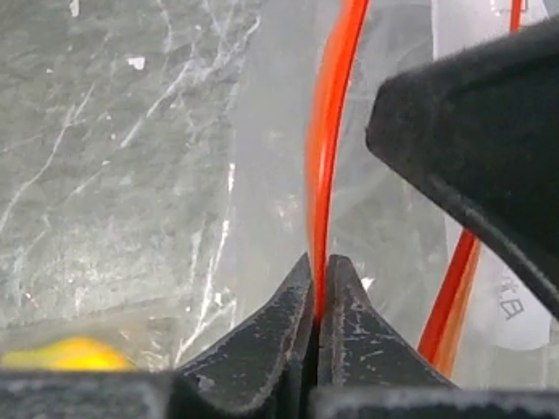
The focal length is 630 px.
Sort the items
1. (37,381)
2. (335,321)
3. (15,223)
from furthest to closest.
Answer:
(15,223)
(335,321)
(37,381)

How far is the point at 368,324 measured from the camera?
0.106m

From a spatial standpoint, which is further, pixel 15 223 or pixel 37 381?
pixel 15 223

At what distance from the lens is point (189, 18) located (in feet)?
1.610

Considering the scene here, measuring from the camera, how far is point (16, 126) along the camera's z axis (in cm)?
46.3

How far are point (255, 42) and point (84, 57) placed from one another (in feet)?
0.414

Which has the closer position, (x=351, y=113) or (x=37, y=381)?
(x=37, y=381)

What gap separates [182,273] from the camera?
1.380 feet

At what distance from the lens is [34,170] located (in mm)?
451

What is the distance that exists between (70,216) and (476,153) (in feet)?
1.296

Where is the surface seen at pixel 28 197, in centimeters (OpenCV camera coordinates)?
(-16.7, -0.8, 44.4)

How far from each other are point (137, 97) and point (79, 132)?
47 millimetres

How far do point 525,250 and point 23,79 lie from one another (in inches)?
18.28

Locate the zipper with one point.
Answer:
[321, 190]

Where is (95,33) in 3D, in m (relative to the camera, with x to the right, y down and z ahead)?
(-0.137, -0.133, 0.489)

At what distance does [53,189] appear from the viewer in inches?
17.53

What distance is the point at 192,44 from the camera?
482mm

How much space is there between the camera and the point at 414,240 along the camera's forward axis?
421 millimetres
